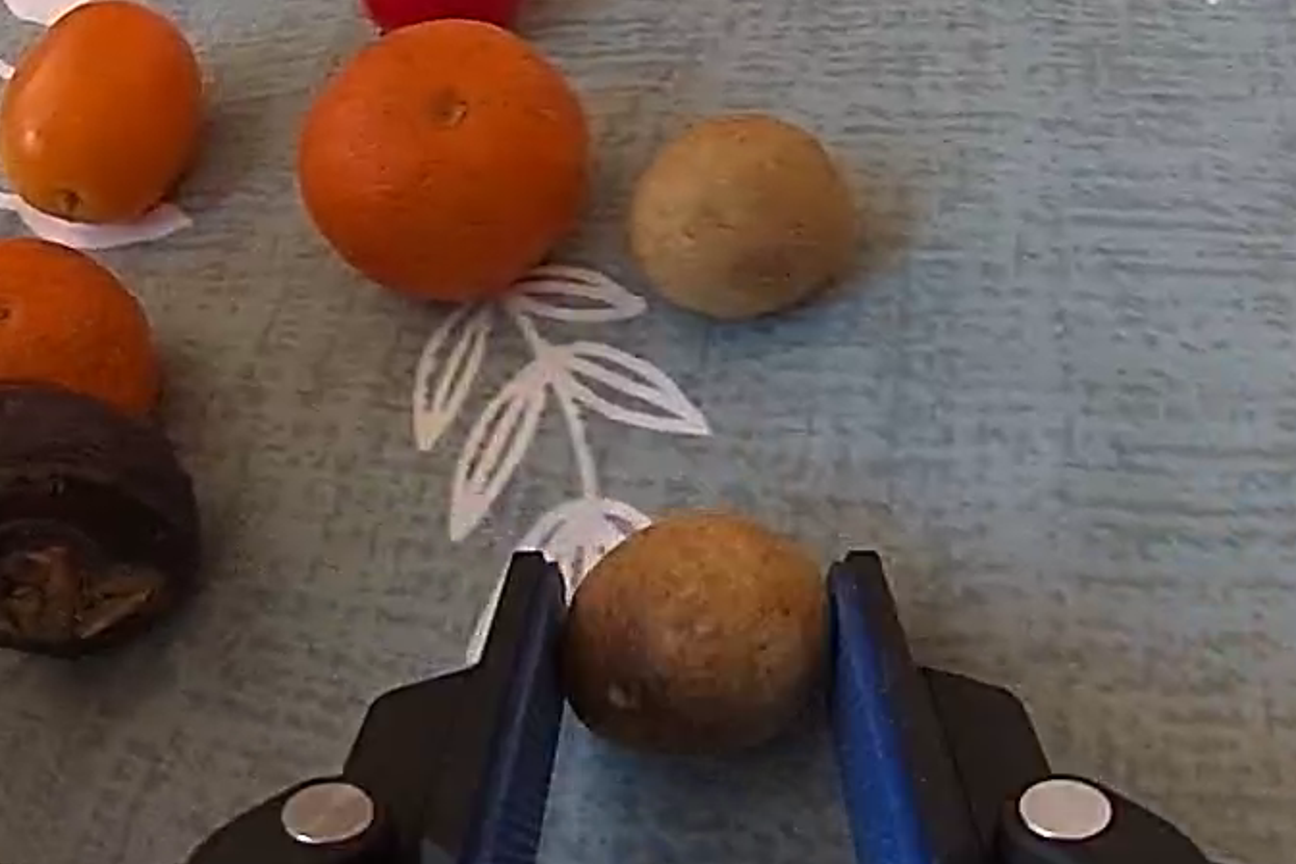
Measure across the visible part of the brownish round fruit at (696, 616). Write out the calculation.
True size ≈ 2.4 cm
Opposite edges: (696, 514), (696, 753)
Apparent size = 753 - 514 = 239 px
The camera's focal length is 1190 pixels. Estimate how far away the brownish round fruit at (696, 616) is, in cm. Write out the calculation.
Depth = focal length * true size / apparent size = 1190 * 2.4 / 239 = 11.9 cm
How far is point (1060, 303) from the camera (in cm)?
15.2
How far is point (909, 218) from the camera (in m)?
0.165
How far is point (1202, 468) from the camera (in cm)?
13.4
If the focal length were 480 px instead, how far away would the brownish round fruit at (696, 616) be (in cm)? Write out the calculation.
Depth = focal length * true size / apparent size = 480 * 2.4 / 239 = 4.8 cm
